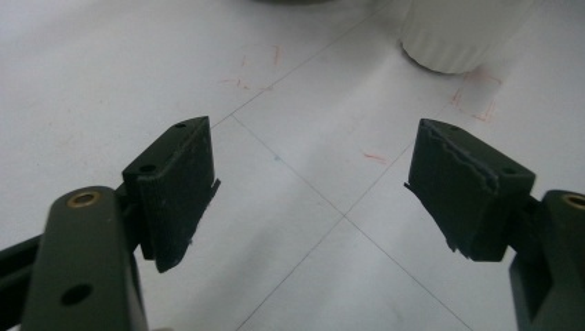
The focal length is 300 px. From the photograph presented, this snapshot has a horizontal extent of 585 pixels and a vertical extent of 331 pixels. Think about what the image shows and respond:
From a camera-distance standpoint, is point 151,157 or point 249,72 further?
point 249,72

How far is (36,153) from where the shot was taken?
0.545ft

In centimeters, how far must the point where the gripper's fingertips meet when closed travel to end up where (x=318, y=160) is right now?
6.7

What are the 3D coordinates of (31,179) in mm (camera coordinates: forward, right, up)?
(158, -139, -8)

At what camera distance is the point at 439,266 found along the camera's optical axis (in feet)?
0.482

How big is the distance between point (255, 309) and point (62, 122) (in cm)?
15.7

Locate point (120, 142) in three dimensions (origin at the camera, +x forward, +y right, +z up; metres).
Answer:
(0.173, -0.100, 0.013)

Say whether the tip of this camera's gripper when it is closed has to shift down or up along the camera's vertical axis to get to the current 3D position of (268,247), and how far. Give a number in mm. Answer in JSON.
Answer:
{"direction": "down", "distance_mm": 45}

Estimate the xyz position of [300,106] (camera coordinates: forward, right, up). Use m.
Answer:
(0.193, 0.005, 0.038)

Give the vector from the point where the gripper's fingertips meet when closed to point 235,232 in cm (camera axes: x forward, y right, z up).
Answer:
(4.3, -3.4, -3.8)

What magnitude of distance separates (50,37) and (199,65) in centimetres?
11.1

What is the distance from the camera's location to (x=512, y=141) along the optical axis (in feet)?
0.609

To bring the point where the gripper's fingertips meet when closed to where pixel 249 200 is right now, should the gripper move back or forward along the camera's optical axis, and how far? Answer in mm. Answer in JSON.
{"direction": "forward", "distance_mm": 52}

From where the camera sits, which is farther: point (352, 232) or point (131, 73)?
point (131, 73)

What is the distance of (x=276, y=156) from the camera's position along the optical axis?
0.570 feet

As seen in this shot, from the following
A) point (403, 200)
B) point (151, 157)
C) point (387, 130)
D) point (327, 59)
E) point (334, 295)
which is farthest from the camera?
point (327, 59)

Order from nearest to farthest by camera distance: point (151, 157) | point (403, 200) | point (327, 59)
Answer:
point (151, 157), point (403, 200), point (327, 59)

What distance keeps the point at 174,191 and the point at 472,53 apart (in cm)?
19.6

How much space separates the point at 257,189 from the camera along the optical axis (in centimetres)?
16.3

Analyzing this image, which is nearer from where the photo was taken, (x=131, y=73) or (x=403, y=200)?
(x=403, y=200)

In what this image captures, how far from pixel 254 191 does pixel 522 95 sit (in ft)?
0.636

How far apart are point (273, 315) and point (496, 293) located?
4.18 inches

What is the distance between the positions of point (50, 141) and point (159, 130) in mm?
60

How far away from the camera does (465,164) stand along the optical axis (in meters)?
0.080

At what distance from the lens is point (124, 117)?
0.594ft

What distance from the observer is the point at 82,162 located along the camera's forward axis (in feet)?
0.542

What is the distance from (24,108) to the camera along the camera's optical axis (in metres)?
0.181
